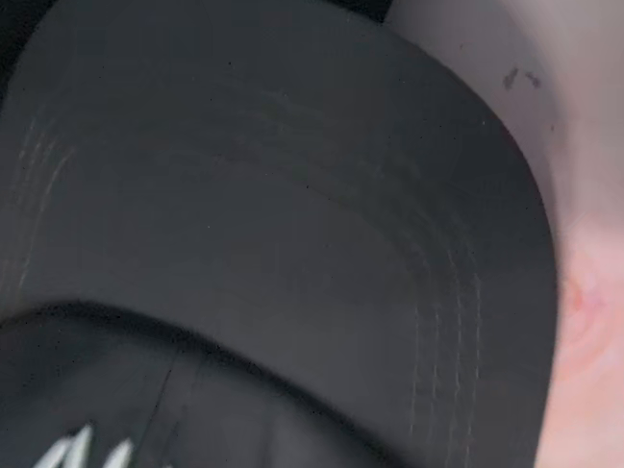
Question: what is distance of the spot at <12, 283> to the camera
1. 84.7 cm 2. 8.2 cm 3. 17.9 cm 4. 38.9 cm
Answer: 3.

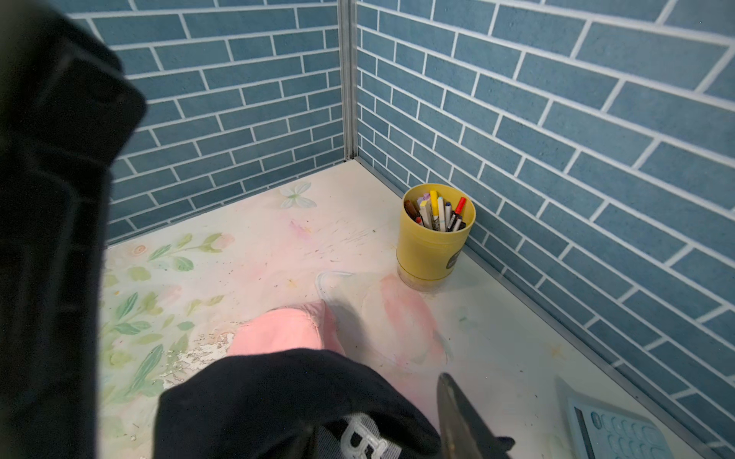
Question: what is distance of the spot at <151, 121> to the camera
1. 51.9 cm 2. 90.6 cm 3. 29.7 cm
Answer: 1.

